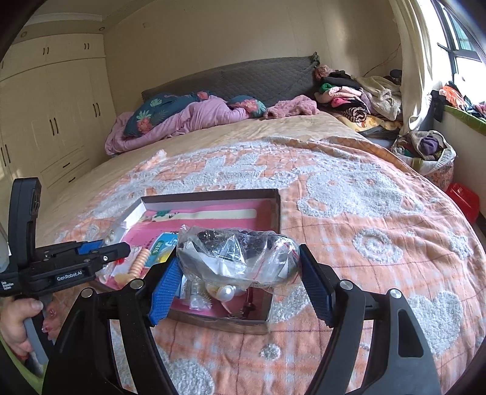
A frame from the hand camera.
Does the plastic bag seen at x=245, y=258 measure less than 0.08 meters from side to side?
yes
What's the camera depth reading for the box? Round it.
0.36 meters
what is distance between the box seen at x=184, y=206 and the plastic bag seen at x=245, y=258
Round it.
0.29 meters
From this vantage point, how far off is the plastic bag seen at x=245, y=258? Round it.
0.10 meters
